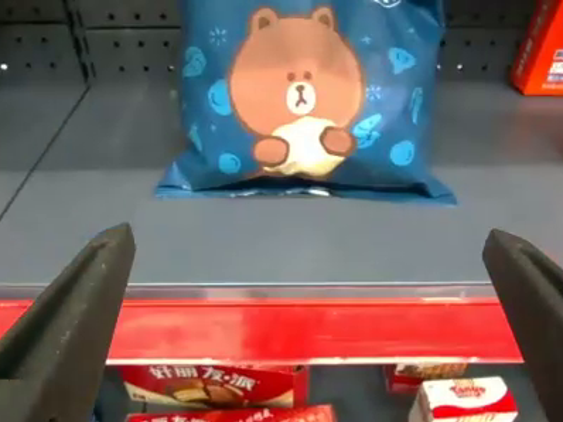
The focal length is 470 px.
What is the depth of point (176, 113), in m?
0.43
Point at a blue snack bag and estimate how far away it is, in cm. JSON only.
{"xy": [307, 71], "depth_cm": 28.1}
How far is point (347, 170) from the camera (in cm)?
31.8
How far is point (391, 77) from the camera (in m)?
0.30
